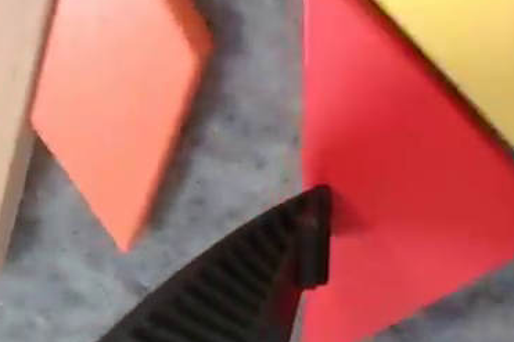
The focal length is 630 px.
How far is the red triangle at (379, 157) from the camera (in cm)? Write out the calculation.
Actual size ≈ 3.8 cm
Edge pixels: (302, 157), (513, 159)
Size in pixels = √((513 − 302)² + (159 − 157)²) = 211 px
Distance = focal length × actual size / size in pixels = 630 × 3.8 / 211 = 11.3 cm
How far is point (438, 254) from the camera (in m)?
0.120
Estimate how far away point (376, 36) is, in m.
0.101
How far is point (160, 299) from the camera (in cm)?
9.3
